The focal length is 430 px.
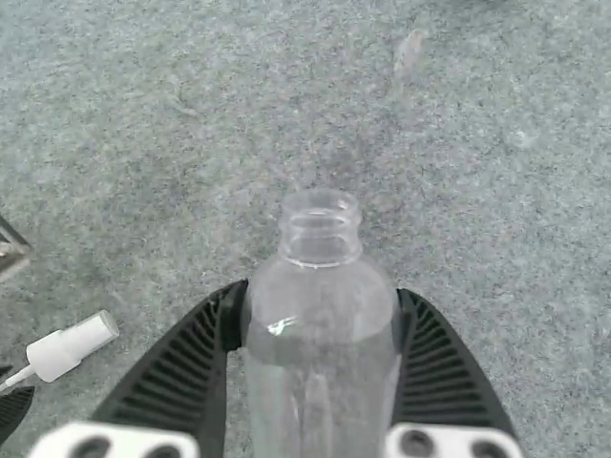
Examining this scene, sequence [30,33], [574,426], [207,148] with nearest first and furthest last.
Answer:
[574,426] < [207,148] < [30,33]

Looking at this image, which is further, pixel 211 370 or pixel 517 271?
pixel 517 271

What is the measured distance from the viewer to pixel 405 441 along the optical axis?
0.246 ft

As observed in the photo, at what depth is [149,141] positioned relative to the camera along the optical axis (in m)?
0.30

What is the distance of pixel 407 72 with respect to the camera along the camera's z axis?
0.32m

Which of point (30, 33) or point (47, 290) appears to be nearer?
point (47, 290)

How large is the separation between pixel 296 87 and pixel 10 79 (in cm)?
21.7

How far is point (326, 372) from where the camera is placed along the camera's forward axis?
0.395 feet

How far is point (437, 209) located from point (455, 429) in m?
0.22

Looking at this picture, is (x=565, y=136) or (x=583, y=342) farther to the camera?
(x=565, y=136)

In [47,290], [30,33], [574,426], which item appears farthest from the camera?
[30,33]

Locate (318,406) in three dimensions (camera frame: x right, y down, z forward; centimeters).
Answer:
(0.1, 5.1, 12.3)

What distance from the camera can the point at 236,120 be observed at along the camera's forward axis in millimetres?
308

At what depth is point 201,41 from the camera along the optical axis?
0.34 m

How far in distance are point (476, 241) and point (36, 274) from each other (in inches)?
10.82

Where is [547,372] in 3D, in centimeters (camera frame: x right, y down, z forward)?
(13.0, 8.0, 24.2)

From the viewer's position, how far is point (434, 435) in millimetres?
76

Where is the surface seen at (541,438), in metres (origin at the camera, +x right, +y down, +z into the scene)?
(0.120, 0.111, 0.229)

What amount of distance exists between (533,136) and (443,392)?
266 millimetres

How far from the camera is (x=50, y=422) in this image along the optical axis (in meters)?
0.23

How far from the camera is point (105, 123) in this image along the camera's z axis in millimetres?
309

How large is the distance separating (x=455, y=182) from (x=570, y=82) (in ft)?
0.42

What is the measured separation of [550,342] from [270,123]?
8.90 inches
